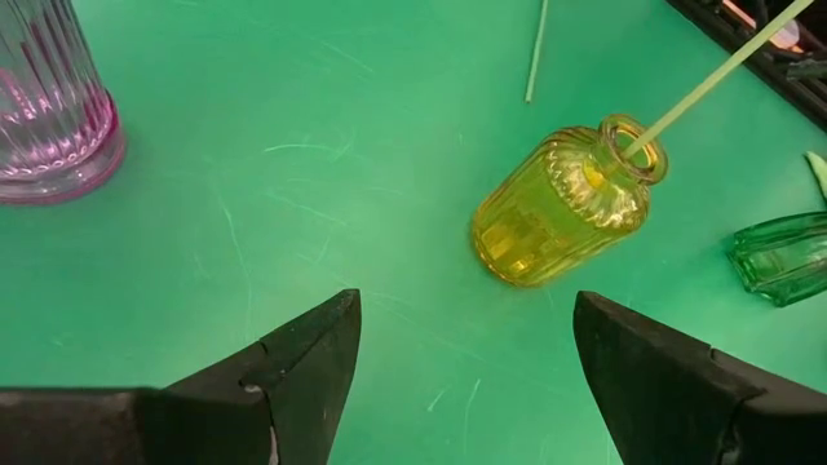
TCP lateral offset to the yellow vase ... Right by 53 millimetres.
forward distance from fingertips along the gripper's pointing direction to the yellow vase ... 83 millimetres.
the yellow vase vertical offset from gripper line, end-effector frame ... Up by 5 millimetres.
